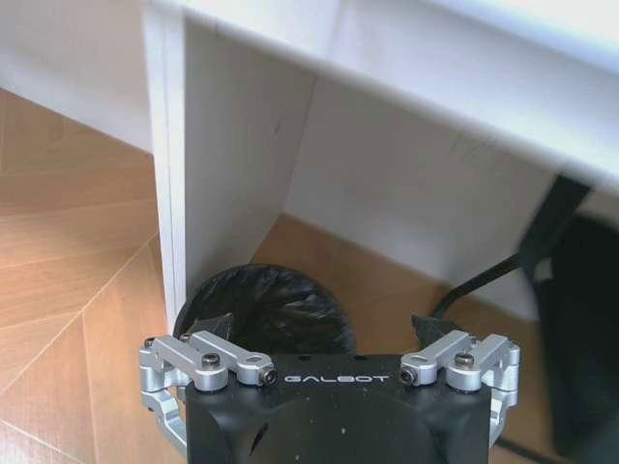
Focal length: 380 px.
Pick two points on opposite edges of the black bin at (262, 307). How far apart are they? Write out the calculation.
Actual size ≈ 23.2 cm
Edges: (194, 294), (348, 324)
Size in pixels = √((348 - 194)² + (324 - 294)²) = 157 px
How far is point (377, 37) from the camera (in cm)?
23.2
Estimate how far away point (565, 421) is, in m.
0.389
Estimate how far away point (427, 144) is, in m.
0.829
